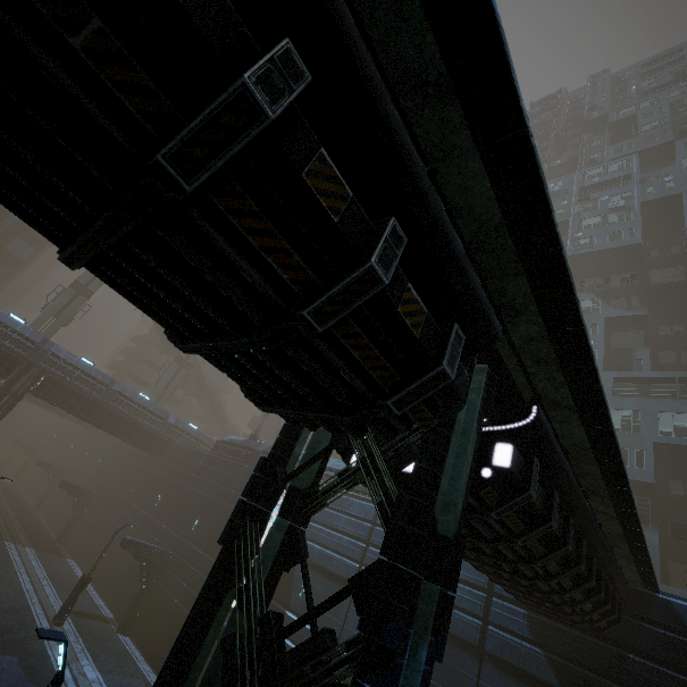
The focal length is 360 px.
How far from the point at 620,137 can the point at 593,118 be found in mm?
4866

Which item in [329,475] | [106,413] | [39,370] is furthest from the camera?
[106,413]

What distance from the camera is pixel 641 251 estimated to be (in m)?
33.9

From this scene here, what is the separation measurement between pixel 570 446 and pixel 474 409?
2.92 metres

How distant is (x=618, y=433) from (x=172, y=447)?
37980 millimetres

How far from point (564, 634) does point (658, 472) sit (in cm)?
2340

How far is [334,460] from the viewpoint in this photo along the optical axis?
23.9m

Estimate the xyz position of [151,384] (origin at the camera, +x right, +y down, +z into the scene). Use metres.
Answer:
(-30.28, 6.42, 56.87)

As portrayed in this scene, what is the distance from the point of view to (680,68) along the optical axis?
1965 inches

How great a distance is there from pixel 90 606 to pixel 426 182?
34.4m

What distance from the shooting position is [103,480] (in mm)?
39106

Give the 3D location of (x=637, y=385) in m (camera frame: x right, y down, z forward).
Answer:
(23.87, 3.40, 30.00)

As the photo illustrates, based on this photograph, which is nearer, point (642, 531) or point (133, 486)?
point (642, 531)

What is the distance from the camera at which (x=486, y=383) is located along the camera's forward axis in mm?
5488

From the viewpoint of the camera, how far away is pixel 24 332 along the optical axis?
27395 mm

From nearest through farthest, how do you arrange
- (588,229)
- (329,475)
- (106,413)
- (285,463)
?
(285,463) < (329,475) < (106,413) < (588,229)

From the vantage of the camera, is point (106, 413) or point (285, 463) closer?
point (285, 463)

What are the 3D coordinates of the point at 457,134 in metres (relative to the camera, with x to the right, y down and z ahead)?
(0.96, -1.78, 3.07)

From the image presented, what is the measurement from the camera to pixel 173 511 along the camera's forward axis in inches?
1142

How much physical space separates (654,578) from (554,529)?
331 inches

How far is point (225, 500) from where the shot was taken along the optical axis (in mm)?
26109

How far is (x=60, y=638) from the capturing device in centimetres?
705

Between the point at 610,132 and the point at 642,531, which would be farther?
the point at 610,132
